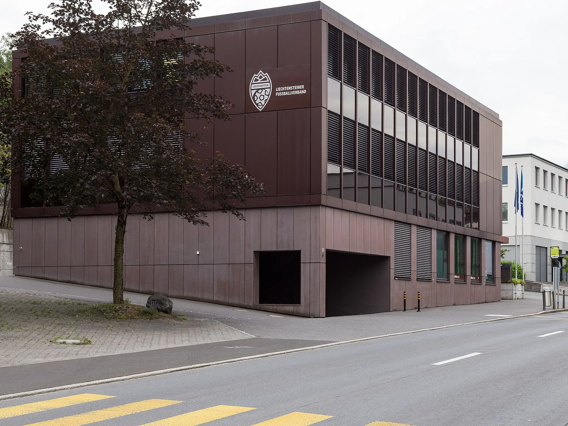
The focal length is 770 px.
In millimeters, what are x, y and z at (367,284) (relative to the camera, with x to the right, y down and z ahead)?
(3926, 3354, 36002)

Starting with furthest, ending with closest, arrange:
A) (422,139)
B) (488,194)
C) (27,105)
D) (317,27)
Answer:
1. (488,194)
2. (422,139)
3. (317,27)
4. (27,105)

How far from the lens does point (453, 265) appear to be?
42.6m

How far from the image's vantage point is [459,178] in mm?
44268

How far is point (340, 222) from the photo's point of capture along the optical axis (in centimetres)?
3126

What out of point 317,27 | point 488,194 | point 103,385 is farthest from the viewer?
point 488,194

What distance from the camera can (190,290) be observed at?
3216cm

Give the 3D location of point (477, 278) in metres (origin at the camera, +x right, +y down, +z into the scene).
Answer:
(11.82, 4.00, 46.79)

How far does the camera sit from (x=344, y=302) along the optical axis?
3685 cm

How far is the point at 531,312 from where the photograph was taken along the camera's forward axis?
35850mm

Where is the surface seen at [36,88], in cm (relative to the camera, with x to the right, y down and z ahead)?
(-723, -364, 2248)

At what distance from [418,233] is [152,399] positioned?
29826 mm

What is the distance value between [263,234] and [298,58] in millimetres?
7132

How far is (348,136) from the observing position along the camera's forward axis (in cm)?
3223

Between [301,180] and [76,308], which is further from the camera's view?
[301,180]

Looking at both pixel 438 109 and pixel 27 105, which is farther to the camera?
pixel 438 109

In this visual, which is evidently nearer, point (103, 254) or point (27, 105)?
point (27, 105)

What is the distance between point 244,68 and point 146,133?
35.8 ft

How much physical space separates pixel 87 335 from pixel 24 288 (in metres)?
12.5

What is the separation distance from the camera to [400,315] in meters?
32.4

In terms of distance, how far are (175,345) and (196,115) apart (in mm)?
8687

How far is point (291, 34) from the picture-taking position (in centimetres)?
3045

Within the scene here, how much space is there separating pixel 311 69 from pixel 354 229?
7030mm
